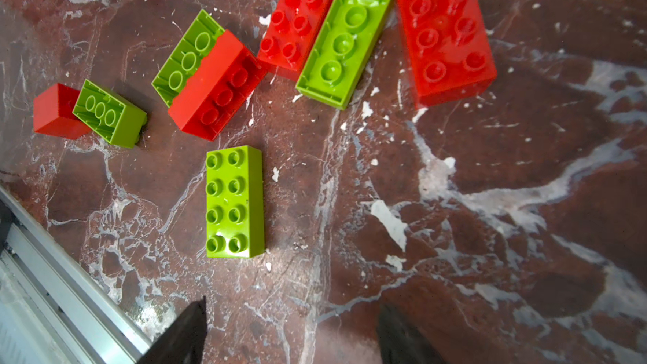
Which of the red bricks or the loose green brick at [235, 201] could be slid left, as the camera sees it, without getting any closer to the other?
the loose green brick
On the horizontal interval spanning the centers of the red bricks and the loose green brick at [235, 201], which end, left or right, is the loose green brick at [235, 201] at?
left
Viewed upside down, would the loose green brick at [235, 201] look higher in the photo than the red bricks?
yes
